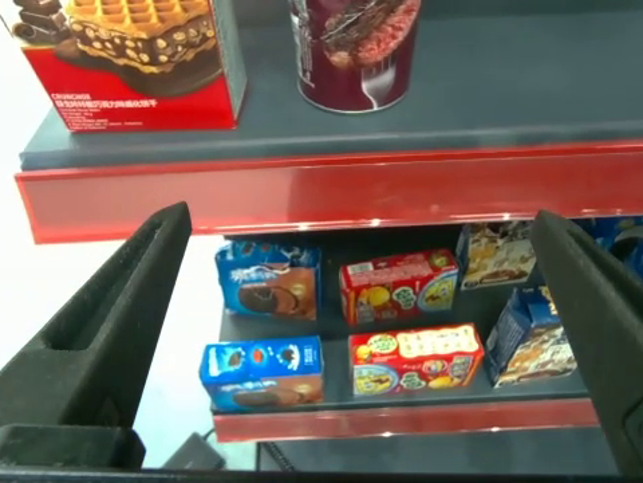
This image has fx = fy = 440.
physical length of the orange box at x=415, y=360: 14.3 cm
